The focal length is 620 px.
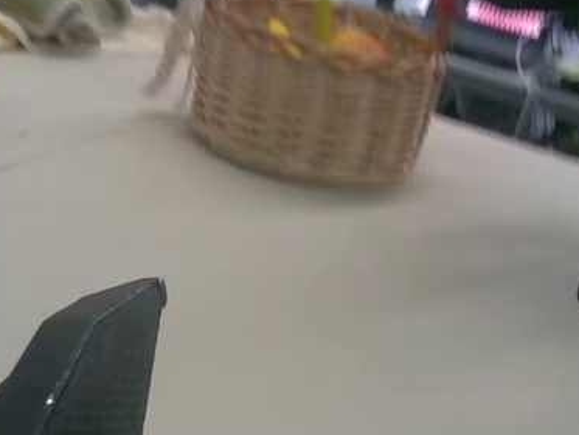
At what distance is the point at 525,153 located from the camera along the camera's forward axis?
653 mm

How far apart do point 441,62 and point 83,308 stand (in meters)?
0.434

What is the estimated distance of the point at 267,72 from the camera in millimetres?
435

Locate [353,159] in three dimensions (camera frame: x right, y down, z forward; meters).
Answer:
(0.047, -0.042, 0.450)

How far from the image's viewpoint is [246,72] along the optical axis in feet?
1.456

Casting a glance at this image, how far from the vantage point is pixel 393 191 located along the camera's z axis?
467 mm

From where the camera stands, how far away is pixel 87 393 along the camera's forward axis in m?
0.068

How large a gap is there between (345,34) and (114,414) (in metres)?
0.522

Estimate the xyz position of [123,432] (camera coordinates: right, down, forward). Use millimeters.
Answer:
(-22, 28, 78)

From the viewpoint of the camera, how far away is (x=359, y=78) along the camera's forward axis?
426mm

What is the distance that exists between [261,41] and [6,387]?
39.6cm

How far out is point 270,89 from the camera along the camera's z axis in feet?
1.434

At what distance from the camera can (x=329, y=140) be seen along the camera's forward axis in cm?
44.2

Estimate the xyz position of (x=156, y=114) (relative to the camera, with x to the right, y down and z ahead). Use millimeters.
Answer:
(-112, -86, 522)

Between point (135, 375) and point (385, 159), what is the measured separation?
39.4 centimetres

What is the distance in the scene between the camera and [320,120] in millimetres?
437
